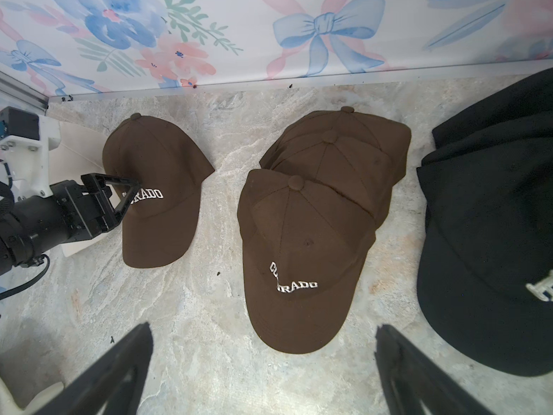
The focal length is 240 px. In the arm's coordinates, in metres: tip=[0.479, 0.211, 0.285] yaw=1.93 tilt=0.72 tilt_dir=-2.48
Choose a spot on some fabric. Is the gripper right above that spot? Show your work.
Fabric: pixel (522, 173)
Where the gripper would land: (310, 285)
Offset right in the picture ≈ 0.207 m
Offset up in the picture ≈ 0.106 m
Picture right, in the arm's axes = (cos(yaw), sin(yaw)) = (cos(1.93), sin(1.93)) = (-0.352, 0.936)
Picture up, in the arm's axes = (-sin(yaw), cos(yaw)) = (-0.936, -0.352)
Move = offset right × picture right + offset up × picture up = 0.207 × (-0.352, 0.936) + 0.106 × (-0.936, -0.352) = (-0.172, 0.156) m
Target = tip + move = (0.479, 0.211) + (-0.172, 0.156) = (0.307, 0.367) m
Distance to move = √((-0.172)² + 0.156²) = 0.232 m
Lined up (within 0.02 m)? 0.232 ≥ 0.02, so no
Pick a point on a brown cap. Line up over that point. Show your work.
Brown cap: pixel (151, 153)
Where the gripper would land: (310, 285)
Offset right in the picture ≈ -0.229 m
Offset up in the picture ≈ 0.170 m
Picture right, in the arm's axes = (cos(yaw), sin(yaw)) = (cos(1.93), sin(1.93)) = (-0.352, 0.936)
Picture up, in the arm's axes = (-sin(yaw), cos(yaw)) = (-0.936, -0.352)
Move = offset right × picture right + offset up × picture up = -0.229 × (-0.352, 0.936) + 0.170 × (-0.936, -0.352) = (-0.079, -0.274) m
Target = tip + move = (0.479, 0.211) + (-0.079, -0.274) = (0.400, -0.063) m
Distance to move = √((-0.079)² + (-0.274)²) = 0.285 m
Lined up before the move (within 0.02 m)? 0.285 ≥ 0.02, so no
